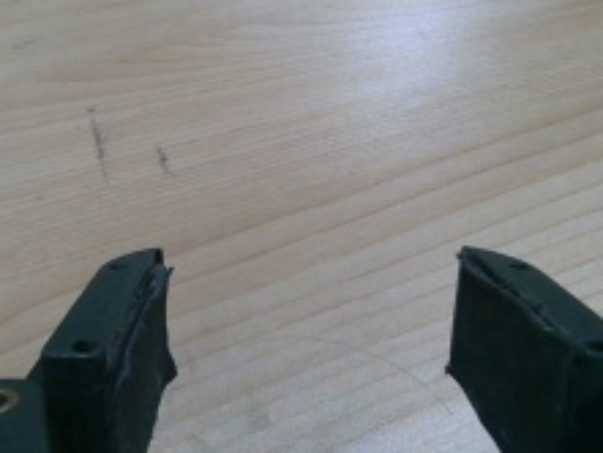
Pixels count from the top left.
### Check which of the spot at (402, 421) and the spot at (145, 173) is farther from the camera. Use a full sentence.
Between the spot at (402, 421) and the spot at (145, 173), the greater distance from the camera belongs to the spot at (145, 173).

### Could you tell me how far apart the spot at (394, 72) and the spot at (246, 238) really are? Use a full sentence.
Measured in 3D, the distance from the spot at (394, 72) to the spot at (246, 238) is 9.9 centimetres.

### Is the spot at (598, 4) nearer to the camera than the spot at (246, 238), or the other way round? Use a full sentence.
Of the two, the spot at (246, 238) and the spot at (598, 4), the one nearest the camera is the spot at (246, 238).

### Quick one: depth of the spot at (61, 246)? Use a full sentence.
The depth at the spot at (61, 246) is 18.6 centimetres.

### Of the spot at (394, 72) and the spot at (522, 334), is the latter farther from the camera?
no

### What is the Euclidean distance between the spot at (61, 246) and the spot at (145, 173)? Reply in plain English.
Straight-line distance, the spot at (61, 246) to the spot at (145, 173): 4.0 centimetres.

### How far is the spot at (522, 334) away from the spot at (598, 4)? Use a full sentence.
The direct distance between the spot at (522, 334) and the spot at (598, 4) works out to 24.0 centimetres.

